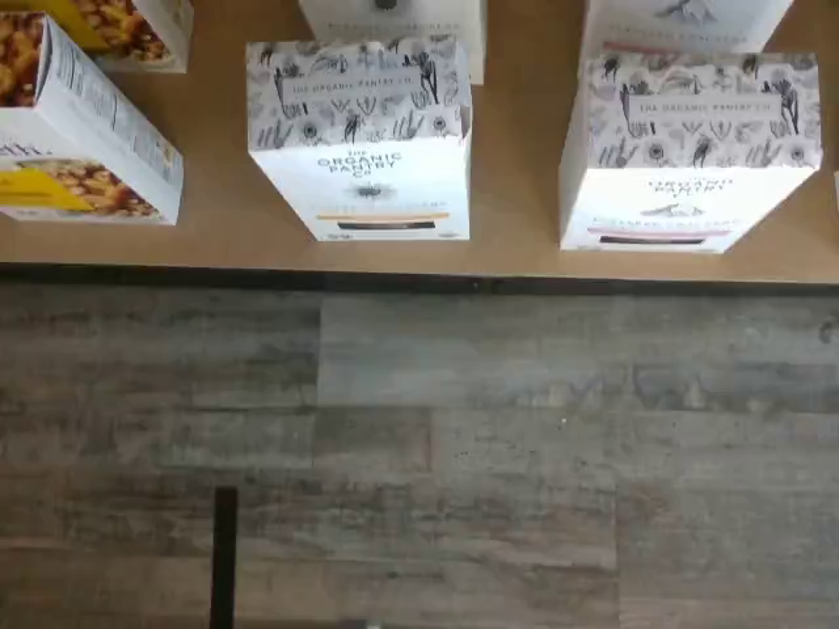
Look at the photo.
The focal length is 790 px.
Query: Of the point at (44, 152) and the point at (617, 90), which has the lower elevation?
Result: The point at (44, 152) is lower.
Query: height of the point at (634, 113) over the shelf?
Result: Its height is 7.2 inches.
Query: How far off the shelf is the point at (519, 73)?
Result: Its height is 0.0 inches.
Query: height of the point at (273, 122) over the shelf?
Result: It's 7.2 inches up.
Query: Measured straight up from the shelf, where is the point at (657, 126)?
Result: Its height is 7.2 inches.
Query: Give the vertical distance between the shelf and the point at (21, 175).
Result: It's 4.4 inches up.
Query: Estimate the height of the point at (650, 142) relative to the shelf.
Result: It's 7.1 inches up.
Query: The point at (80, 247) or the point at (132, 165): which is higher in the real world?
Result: It's the point at (132, 165).
